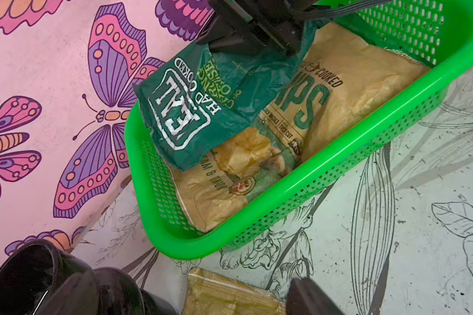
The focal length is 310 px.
The dark green bag @ (x=204, y=97): still ahead of the fingertips after they advance 9 cm in the direction they face?
Yes
In this wrist-cam shot, is the dark green bag @ (x=204, y=97) on the left or the right side of the fingers?
The lateral correction needed for the dark green bag @ (x=204, y=97) is to the right.
